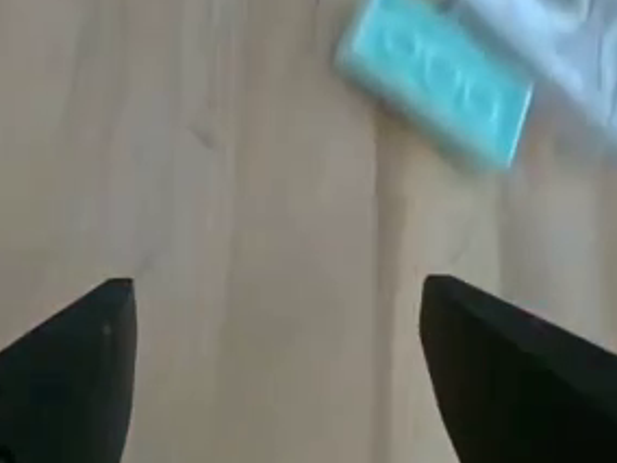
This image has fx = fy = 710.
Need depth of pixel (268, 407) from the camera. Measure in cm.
18.3 centimeters
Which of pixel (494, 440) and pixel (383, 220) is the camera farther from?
pixel (383, 220)
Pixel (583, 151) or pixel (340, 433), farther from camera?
pixel (583, 151)
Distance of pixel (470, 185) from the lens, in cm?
23.4 centimeters
